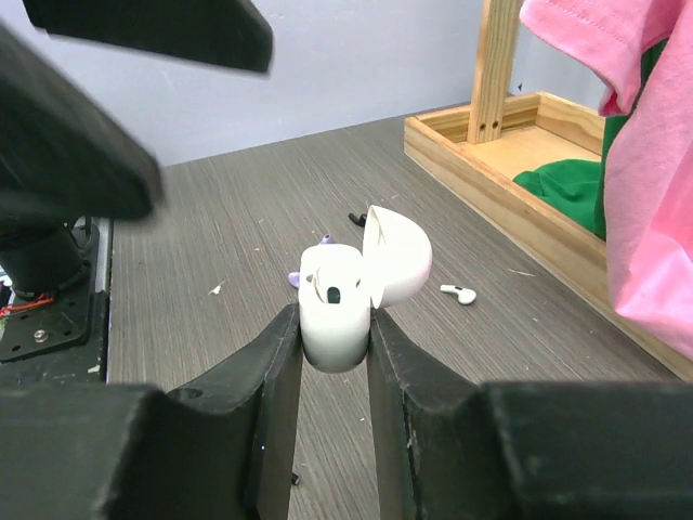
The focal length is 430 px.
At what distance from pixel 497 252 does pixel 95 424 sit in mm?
433

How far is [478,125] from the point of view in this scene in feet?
1.968

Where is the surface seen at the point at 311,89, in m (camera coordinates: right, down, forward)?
(-0.049, -0.295, 0.713)

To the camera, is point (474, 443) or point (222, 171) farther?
point (222, 171)

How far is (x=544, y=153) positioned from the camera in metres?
0.582

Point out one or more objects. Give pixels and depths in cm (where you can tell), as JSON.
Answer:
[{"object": "white charging case", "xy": [349, 290], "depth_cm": 11.7}, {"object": "white earbud", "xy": [459, 294], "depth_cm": 37.4}, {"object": "lilac earbud", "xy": [293, 278]}]

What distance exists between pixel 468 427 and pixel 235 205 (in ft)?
1.716

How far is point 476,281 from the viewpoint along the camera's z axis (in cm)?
39.7

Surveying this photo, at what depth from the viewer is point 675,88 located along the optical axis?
0.202 meters

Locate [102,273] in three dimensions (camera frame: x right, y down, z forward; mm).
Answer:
(-248, 9, 440)

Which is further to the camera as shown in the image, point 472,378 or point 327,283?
point 472,378

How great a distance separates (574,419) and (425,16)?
2.674 ft

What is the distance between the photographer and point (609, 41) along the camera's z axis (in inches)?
7.64

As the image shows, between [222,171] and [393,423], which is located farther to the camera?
[222,171]

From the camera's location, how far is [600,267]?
0.342 meters

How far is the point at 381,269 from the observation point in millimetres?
118

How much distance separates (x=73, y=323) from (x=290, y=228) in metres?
0.232

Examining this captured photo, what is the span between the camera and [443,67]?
2.550 feet
